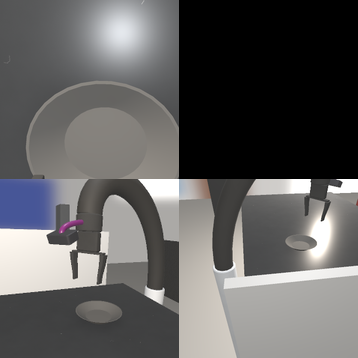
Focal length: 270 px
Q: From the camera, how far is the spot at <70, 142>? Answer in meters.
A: approximately 0.289 m
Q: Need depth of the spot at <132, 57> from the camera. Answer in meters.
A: approximately 0.255 m
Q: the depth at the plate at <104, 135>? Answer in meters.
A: approximately 0.281 m
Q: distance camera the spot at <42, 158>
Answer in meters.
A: approximately 0.284 m
